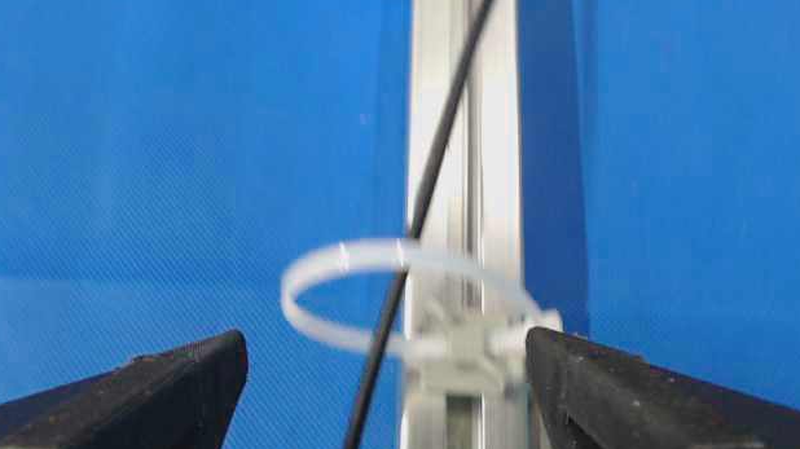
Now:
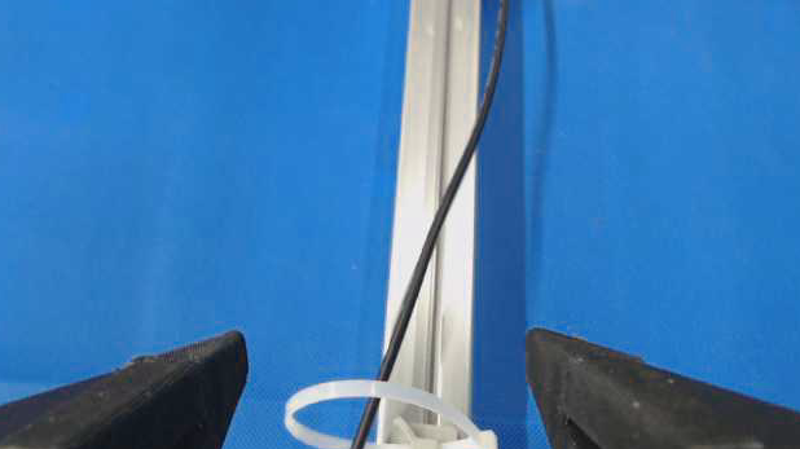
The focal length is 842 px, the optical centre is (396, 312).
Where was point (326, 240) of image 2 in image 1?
[325, 86]
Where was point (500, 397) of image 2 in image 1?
[554, 273]
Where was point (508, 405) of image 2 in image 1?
[565, 282]
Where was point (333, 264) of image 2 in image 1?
[335, 116]
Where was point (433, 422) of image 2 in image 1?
[475, 303]
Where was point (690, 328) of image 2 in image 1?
[791, 175]
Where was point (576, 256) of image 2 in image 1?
[642, 92]
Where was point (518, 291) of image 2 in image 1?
[571, 139]
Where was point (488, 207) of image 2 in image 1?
[527, 36]
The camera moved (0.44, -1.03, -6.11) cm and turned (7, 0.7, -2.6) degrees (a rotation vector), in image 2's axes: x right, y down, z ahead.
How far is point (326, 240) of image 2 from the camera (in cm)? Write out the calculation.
Same point in image 1: (325, 86)
Lens distortion: small
Without the rotation = (325, 86) rotated by (-7, -0.7, 2.6) degrees = (324, 190)
Shift in y = 190 - 240 = -50 px
Pixels from centre = 190 - 312 = -122 px
Depth = (focal length * move down - pixels from centre * move ahead) / shift = (842 * (-1.03) - (-122) * (-6.11)) / (-50) = (-867.26 - 745.42) / (-50) = -1612.68 / (-50) = 32.3 cm
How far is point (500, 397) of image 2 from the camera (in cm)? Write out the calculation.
Same point in image 1: (554, 273)
Lens distortion: small
Without the rotation = (554, 273) rotated by (-7, -0.7, 2.6) degrees = (543, 383)
Shift in x = 543 - 500 = 43 px
Pixels from centre = 543 - 396 = 147 px
Depth = (focal length * move right - pixels from centre * move ahead) / shift = (842 * 0.44 - 147 * (-6.11)) / 43 = (370.48 - (-898.17)) / 43 = 1268.65 / 43 = 29.5 cm
